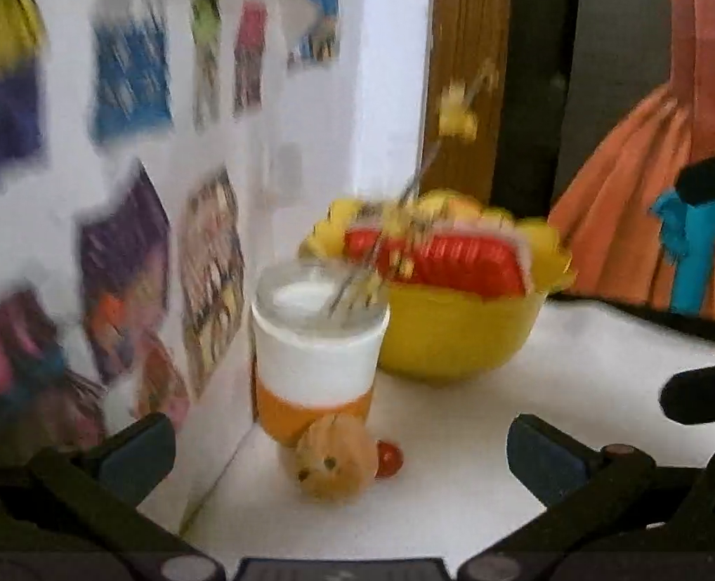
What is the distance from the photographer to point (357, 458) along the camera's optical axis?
0.28m

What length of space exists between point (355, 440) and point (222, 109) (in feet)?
0.63

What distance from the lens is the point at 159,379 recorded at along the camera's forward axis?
0.20 metres

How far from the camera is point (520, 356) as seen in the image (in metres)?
0.46

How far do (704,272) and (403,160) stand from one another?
0.56 metres

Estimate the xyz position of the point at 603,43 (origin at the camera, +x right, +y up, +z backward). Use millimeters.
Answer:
(345, 343, -610)

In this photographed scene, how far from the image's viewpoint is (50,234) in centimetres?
12.8

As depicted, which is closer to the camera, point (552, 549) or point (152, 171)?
point (552, 549)

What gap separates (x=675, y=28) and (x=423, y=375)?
0.62 meters

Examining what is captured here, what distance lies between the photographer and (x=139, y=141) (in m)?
0.17

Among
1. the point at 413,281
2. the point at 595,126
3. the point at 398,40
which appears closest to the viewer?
the point at 413,281

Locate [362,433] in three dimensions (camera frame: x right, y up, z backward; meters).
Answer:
(0.003, -0.083, -0.296)

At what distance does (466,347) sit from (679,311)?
59.8cm

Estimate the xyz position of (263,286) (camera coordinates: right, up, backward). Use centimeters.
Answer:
(-5.7, 0.2, -31.5)

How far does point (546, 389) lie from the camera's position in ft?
1.36

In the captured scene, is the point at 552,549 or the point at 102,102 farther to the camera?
the point at 102,102

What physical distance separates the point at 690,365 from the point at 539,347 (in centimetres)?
17.2

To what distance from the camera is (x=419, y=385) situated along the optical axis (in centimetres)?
40.9

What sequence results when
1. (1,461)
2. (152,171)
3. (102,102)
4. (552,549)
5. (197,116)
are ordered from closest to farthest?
(552,549) → (1,461) → (102,102) → (152,171) → (197,116)

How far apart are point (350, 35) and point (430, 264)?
22.5 cm

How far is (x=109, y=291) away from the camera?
6.32 inches

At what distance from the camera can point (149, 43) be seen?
164 millimetres

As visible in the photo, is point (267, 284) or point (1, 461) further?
point (267, 284)
